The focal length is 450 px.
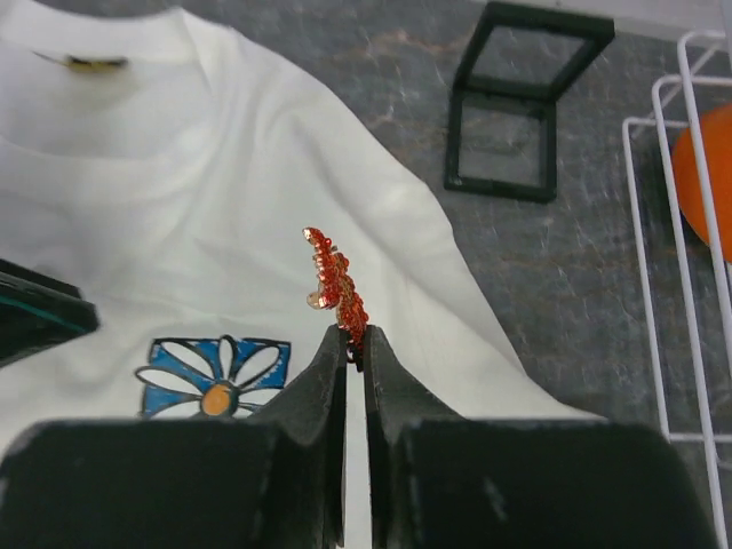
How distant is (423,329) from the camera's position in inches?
9.41

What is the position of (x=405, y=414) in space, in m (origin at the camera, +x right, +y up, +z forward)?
(0.007, -0.024, 0.079)

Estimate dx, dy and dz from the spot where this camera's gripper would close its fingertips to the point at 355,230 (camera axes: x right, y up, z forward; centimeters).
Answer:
(-0.3, 4.7, 10.9)

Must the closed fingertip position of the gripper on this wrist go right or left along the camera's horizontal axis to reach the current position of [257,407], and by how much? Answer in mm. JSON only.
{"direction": "left", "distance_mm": 54}

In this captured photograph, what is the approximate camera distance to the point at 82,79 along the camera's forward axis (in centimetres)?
27.5

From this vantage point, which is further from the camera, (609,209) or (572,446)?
(609,209)

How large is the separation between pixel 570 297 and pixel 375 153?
0.147 metres

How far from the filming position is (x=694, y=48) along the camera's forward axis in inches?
12.81

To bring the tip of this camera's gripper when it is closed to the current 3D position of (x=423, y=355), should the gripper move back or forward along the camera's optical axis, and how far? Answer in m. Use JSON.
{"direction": "forward", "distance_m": 0.089}

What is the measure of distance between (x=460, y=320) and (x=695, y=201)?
0.156 meters

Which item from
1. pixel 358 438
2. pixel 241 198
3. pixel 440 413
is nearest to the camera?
pixel 440 413

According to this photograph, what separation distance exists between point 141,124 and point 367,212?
5.86 inches

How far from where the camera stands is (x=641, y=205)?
289 millimetres

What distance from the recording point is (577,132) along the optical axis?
0.299 m

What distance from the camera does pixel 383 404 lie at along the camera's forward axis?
0.084 m

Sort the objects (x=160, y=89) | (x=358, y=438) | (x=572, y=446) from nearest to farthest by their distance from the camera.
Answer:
(x=572, y=446)
(x=358, y=438)
(x=160, y=89)

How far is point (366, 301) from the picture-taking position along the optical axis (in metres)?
0.244

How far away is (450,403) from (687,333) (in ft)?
0.526

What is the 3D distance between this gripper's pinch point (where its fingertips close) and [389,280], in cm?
10.2

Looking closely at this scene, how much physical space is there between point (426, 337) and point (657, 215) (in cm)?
18.0

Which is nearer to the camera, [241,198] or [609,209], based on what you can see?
[241,198]

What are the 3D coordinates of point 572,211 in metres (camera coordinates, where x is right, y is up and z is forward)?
(0.133, 0.041, 0.284)

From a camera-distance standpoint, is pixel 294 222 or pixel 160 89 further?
pixel 160 89

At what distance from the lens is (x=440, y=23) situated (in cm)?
31.2

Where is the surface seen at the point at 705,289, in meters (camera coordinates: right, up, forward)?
(0.214, -0.009, 0.277)

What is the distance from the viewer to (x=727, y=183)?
24.2 cm

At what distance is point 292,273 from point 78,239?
123 millimetres
